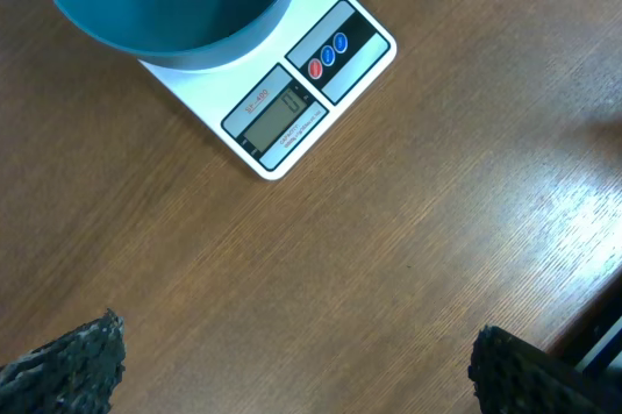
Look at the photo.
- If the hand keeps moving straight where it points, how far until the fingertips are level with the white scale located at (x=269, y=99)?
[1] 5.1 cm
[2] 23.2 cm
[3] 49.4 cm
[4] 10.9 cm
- [2] 23.2 cm
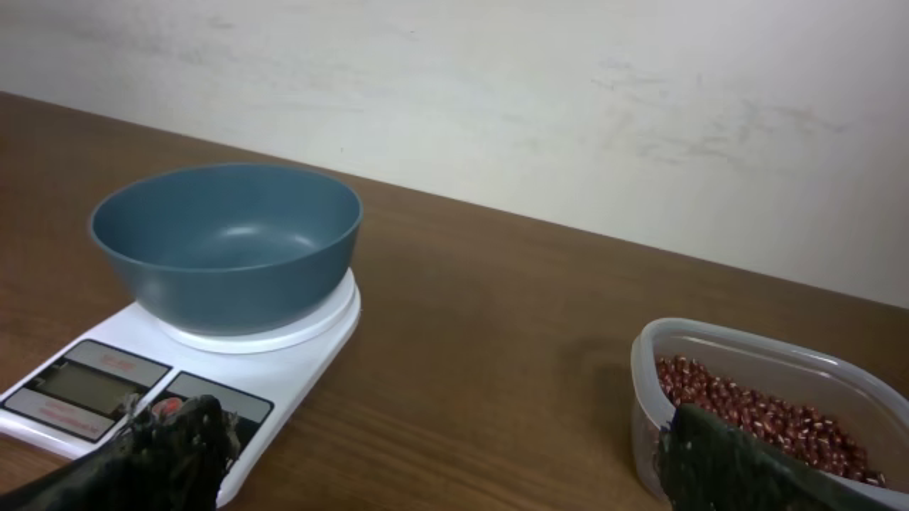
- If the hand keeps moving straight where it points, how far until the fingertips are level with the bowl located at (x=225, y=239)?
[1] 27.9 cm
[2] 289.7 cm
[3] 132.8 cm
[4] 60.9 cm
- [1] 27.9 cm
